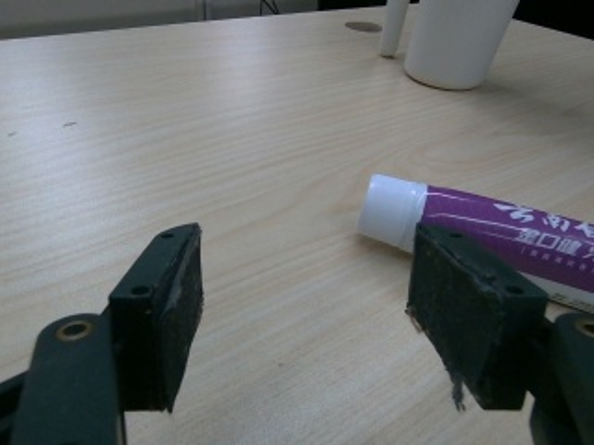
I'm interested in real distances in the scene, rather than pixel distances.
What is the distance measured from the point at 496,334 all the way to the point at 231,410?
0.276 feet

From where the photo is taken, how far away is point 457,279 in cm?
8.2

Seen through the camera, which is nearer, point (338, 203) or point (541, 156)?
point (338, 203)

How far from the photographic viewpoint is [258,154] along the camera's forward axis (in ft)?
0.780

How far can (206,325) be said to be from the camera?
0.144 m

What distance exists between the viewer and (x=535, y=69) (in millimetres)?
420

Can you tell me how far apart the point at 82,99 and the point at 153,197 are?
0.429 ft

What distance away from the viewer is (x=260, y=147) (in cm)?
24.6

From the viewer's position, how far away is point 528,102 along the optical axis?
1.135 ft

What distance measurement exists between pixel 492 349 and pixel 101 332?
0.066m

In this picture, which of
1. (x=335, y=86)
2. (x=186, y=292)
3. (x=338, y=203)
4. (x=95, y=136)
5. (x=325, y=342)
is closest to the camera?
(x=186, y=292)

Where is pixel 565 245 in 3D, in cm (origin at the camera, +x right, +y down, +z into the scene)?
(9.8, 0.9, 15.3)

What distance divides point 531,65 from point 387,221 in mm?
374

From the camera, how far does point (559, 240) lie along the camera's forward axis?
0.502 ft

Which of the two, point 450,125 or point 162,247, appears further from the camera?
point 450,125

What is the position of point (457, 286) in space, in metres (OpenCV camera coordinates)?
(0.032, 0.013, 0.082)

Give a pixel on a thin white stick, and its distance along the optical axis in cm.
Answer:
(396, 28), 38.4 cm

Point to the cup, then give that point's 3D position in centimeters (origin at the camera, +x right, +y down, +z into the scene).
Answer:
[459, 41], at (12.6, -14.2, 32.1)

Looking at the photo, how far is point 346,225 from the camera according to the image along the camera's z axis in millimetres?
196
